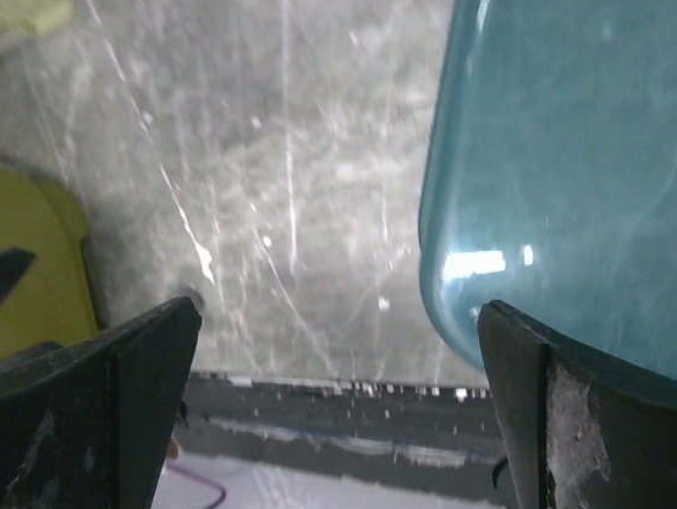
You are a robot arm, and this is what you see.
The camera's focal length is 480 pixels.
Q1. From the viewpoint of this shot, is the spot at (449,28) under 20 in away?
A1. Yes

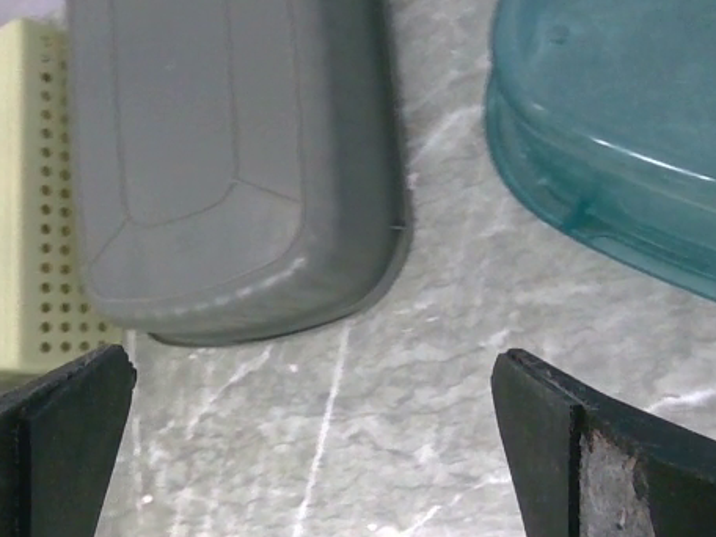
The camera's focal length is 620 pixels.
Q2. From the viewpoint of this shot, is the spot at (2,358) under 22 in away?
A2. Yes

